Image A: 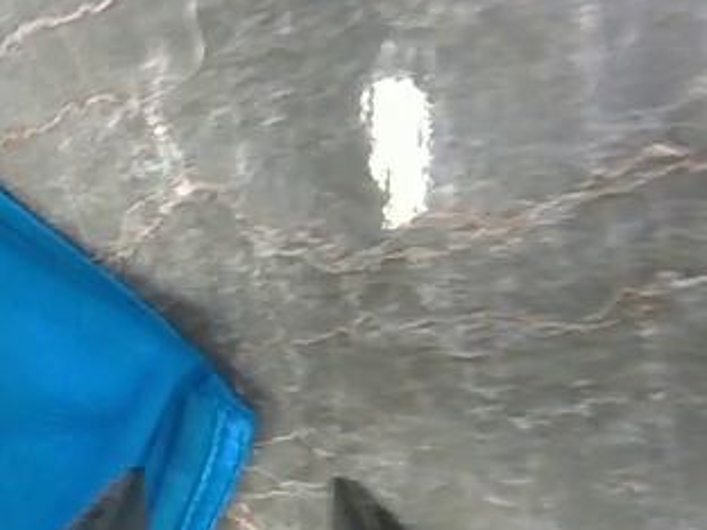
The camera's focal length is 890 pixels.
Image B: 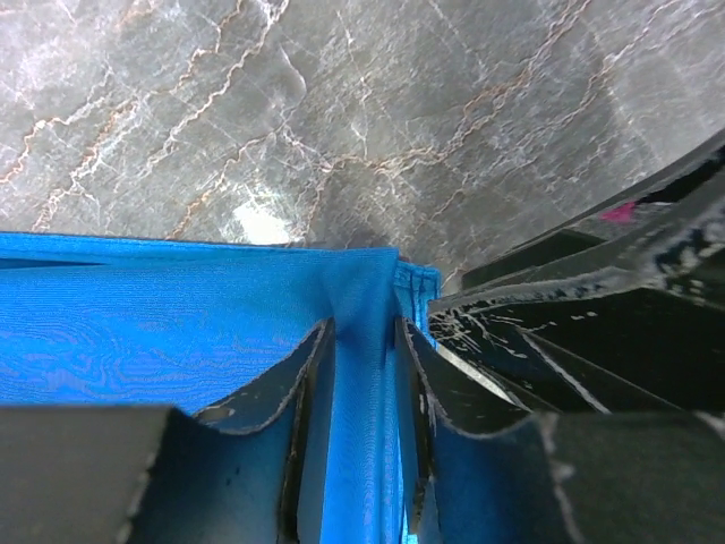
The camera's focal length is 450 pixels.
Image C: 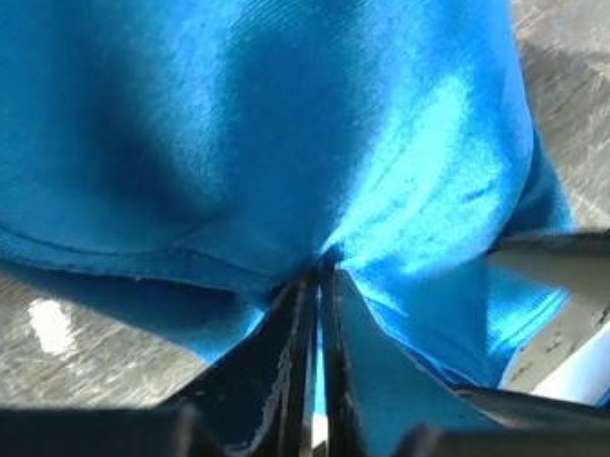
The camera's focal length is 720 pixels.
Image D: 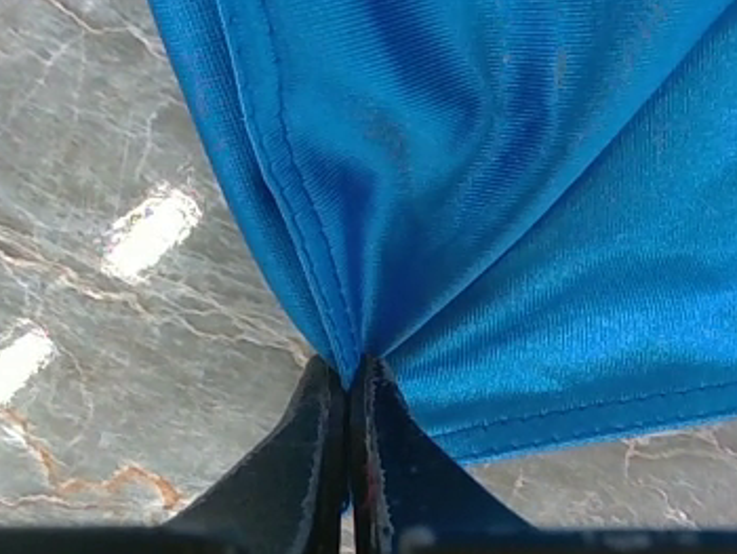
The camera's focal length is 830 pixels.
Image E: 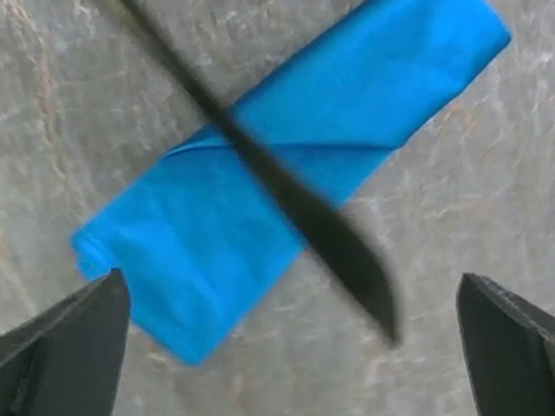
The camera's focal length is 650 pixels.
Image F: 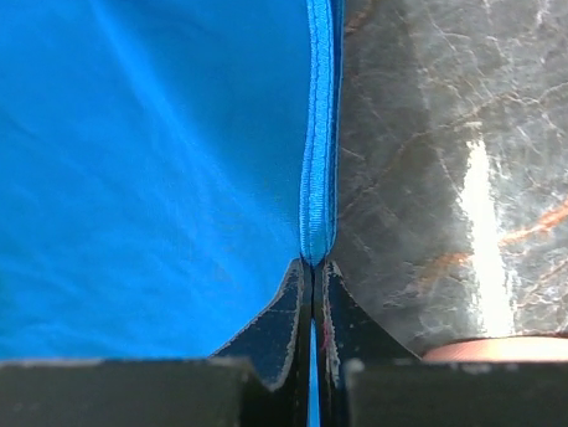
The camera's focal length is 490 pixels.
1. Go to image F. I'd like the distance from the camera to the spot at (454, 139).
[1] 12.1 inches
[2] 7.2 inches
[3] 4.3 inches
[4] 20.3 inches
2
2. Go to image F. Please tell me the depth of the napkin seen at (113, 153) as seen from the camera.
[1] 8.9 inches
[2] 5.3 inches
1
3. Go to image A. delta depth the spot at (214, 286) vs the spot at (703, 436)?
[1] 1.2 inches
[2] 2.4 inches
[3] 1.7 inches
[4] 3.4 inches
1
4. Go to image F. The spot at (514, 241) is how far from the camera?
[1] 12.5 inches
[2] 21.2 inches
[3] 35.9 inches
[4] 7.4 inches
4
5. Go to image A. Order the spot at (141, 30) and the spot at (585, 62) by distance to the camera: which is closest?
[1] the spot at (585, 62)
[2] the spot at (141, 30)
1
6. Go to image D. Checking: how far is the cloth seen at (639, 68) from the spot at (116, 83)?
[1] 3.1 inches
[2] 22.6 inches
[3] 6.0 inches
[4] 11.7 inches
1
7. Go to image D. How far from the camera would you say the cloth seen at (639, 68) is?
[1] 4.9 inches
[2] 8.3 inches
1
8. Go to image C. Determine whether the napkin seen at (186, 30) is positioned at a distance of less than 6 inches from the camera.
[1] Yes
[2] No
1
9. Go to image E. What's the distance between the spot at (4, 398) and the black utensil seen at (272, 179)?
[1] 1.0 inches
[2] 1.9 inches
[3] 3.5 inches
3
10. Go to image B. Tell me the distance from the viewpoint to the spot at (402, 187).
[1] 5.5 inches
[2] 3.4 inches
1
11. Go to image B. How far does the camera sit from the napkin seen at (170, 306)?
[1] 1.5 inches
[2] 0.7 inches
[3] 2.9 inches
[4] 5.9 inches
4
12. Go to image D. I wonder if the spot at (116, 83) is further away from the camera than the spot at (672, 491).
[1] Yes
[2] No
2
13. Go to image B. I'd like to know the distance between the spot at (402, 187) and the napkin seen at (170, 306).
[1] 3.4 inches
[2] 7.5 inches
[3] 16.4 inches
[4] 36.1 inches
1
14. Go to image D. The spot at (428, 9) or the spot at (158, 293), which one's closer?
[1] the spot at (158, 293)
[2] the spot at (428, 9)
2
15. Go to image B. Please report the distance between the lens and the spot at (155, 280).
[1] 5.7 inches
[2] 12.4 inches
1
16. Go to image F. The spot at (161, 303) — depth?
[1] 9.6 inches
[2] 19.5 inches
1
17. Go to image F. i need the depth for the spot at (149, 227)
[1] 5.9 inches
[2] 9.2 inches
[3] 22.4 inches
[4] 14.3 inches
2
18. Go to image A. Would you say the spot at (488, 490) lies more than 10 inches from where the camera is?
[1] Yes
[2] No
2
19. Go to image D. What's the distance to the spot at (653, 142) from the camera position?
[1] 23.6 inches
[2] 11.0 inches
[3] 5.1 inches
3
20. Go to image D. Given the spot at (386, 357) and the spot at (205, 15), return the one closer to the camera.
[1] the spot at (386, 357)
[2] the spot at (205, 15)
2
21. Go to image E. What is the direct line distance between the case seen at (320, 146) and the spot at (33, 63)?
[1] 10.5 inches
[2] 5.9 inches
2
